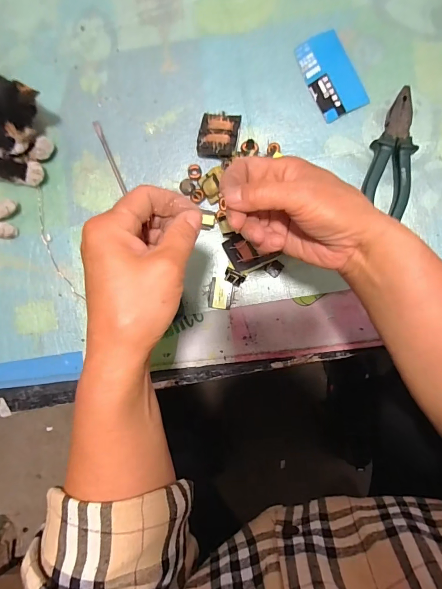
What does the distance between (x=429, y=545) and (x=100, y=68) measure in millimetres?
613

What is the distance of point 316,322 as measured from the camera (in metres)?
0.46

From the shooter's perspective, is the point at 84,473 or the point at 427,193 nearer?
the point at 84,473

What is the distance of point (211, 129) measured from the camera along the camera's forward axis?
45.5cm

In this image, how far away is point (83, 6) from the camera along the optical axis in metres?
0.49

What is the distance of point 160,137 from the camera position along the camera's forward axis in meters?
0.48

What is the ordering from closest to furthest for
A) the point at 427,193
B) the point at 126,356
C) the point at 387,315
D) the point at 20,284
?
the point at 126,356
the point at 387,315
the point at 427,193
the point at 20,284

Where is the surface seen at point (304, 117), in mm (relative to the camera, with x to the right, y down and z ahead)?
(108, -230, 461)

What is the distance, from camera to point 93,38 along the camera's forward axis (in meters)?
0.49

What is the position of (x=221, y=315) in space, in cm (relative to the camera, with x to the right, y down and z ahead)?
(0.1, 2.9, 47.3)

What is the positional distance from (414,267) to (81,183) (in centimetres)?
42.9

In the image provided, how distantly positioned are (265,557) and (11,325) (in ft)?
1.39

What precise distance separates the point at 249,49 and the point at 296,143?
13.9 cm

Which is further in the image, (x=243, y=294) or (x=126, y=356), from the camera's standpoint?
(x=243, y=294)

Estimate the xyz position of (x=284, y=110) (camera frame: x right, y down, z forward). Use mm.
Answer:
(82, -240, 465)

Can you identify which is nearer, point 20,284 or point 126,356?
point 126,356

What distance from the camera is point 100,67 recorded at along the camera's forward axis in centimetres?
48.7

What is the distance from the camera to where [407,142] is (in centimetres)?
43.6

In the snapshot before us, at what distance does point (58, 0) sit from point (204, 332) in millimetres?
505

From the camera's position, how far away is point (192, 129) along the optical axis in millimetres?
477

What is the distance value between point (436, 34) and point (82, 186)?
0.50 metres

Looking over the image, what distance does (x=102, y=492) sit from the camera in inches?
9.10

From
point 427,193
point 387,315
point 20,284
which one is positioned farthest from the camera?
point 20,284
